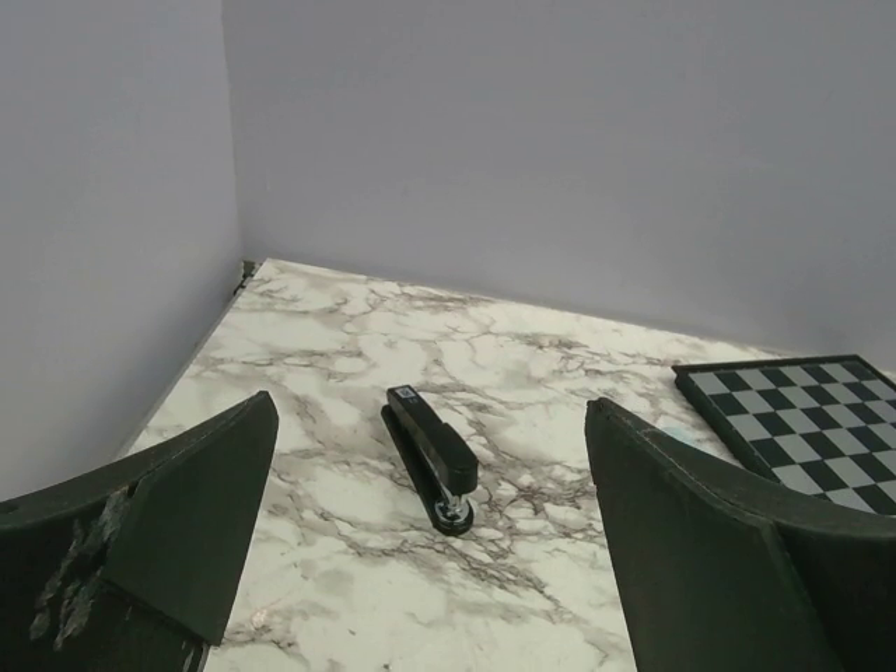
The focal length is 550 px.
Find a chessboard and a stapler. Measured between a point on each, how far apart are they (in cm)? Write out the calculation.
Chessboard: pixel (807, 423), depth ≈ 61.1 cm
Stapler: pixel (440, 462), depth ≈ 43.4 cm
Offset across the image ≈ 40.9 cm
Depth offset = 61.1 - 43.4 = 17.7 cm
Total distance = √(offset across the image² + depth offset²) = √(40.9² + 17.7²) = 44.6 cm
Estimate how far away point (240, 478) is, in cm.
12.5
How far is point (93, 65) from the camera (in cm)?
39.2
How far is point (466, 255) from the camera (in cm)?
72.8
